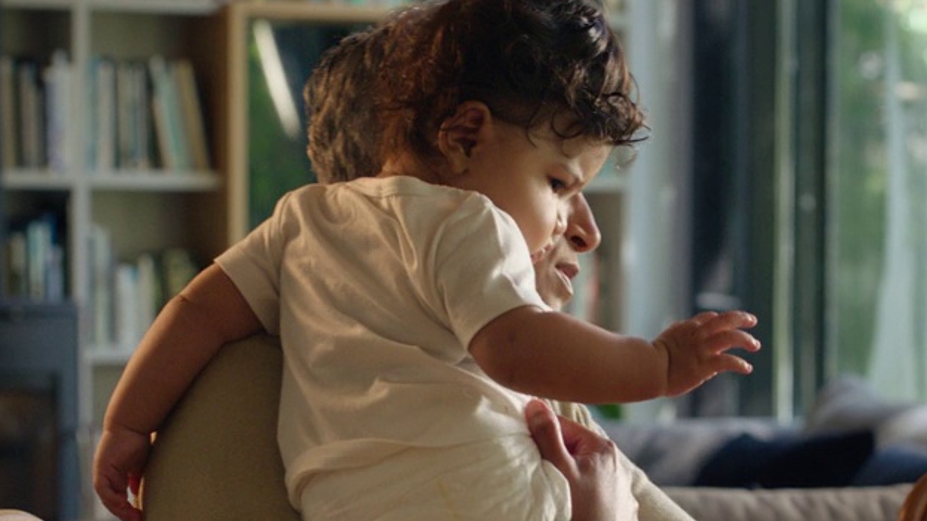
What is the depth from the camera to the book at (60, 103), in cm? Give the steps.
Edges: (58, 51), (61, 170)
Physical size parallel to the image plane ≈ 37.9 cm
Size in pixels = √((61 − 58)² + (170 − 51)²) = 119 px
Focal length ≈ 1840 px
Distance from the camera = focal length × physical size / size in pixels = 1840 × 37.9 / 119 = 586.0 cm
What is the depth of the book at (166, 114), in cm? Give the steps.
Edges: (155, 57), (176, 171)
Physical size parallel to the image plane ≈ 37.9 cm
Size in pixels = √((176 − 155)² + (171 − 57)²) = 116 px
Distance from the camera = focal length × physical size / size in pixels = 1840 × 37.9 / 116 = 601.2 cm
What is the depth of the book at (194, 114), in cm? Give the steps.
Edges: (181, 59), (203, 169)
Physical size parallel to the image plane ≈ 36.8 cm
Size in pixels = √((203 − 181)² + (169 − 59)²) = 112 px
Distance from the camera = focal length × physical size / size in pixels = 1840 × 36.8 / 112 = 604.6 cm
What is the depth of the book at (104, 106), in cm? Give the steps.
Edges: (102, 57), (101, 169)
Physical size parallel to the image plane ≈ 36.1 cm
Size in pixels = √((102 − 101)² + (169 − 57)²) = 112 px
Distance from the camera = focal length × physical size / size in pixels = 1840 × 36.1 / 112 = 593.1 cm
